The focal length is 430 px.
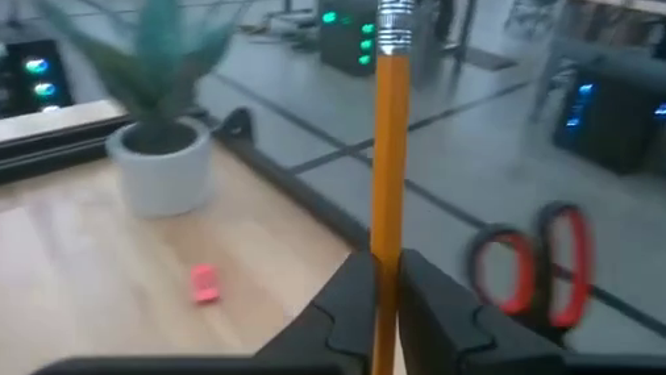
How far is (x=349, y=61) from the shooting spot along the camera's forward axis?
3.488m

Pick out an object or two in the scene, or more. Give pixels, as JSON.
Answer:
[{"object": "orange pencil", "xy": [386, 192]}]

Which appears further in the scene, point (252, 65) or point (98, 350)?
point (252, 65)

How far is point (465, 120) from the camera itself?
286.7 centimetres

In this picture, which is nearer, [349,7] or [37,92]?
[37,92]

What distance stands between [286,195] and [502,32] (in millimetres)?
4907

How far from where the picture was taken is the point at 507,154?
247.1 cm

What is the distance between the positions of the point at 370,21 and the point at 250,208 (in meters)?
3.090

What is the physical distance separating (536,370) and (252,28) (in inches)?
187.82

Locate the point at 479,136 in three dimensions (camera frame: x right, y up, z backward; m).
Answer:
(0.919, 0.320, -2.660)

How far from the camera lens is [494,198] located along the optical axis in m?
2.086

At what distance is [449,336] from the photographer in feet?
0.217

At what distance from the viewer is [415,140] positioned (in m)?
2.585

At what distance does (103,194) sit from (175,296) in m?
0.196

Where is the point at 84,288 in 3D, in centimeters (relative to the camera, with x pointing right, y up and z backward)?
(-21.9, -9.0, -37.8)

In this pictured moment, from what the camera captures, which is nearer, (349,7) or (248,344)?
(248,344)

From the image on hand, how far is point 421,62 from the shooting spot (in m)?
3.362

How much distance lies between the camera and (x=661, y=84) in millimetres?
2139
